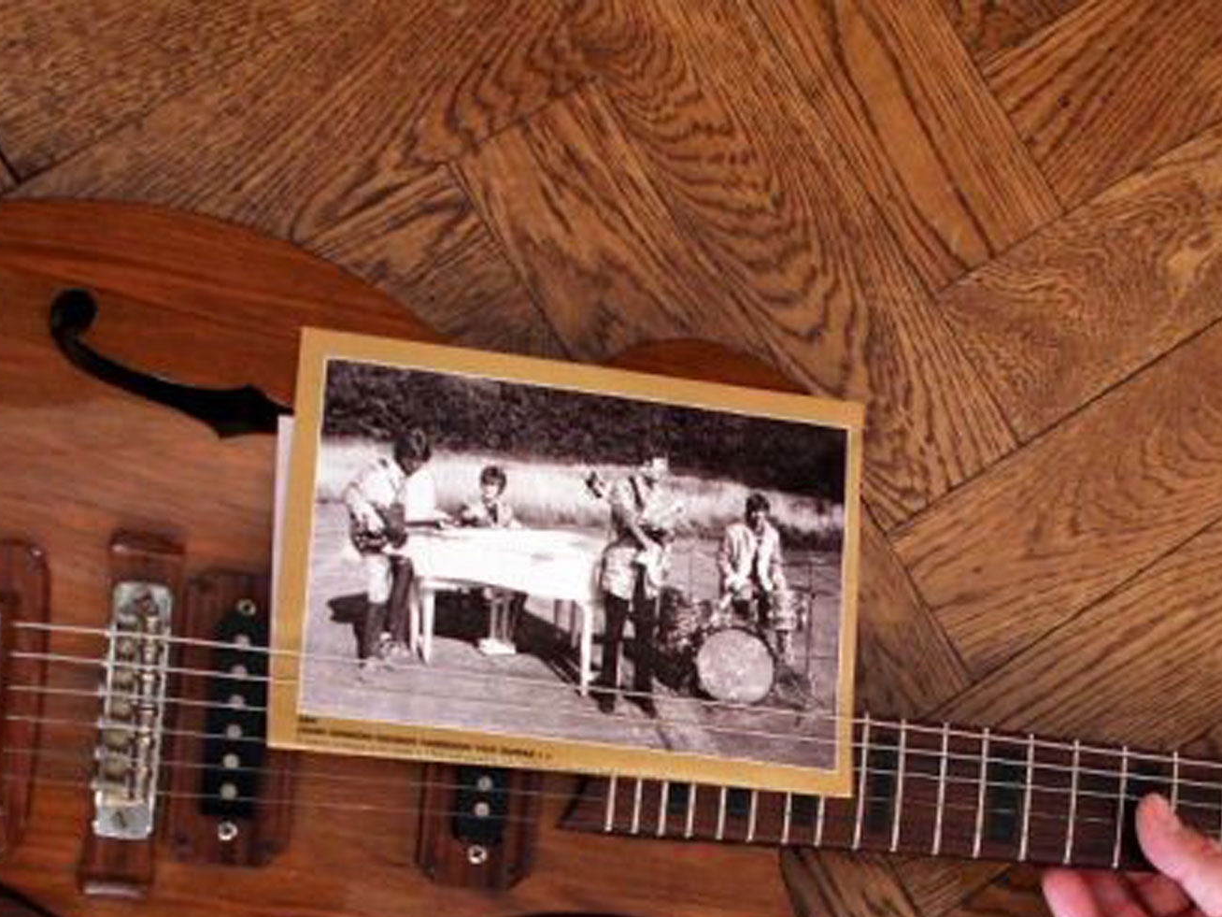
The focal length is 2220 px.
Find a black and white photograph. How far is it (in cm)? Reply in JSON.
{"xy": [567, 567], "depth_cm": 90.4}
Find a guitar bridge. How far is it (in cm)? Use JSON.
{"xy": [131, 712], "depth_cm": 85.7}
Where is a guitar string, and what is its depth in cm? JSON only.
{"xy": [965, 794], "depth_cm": 95.5}
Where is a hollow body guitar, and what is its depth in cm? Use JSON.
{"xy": [353, 876], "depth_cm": 88.2}
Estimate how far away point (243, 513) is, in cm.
87.0
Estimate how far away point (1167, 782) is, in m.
0.990
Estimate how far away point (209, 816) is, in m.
0.865
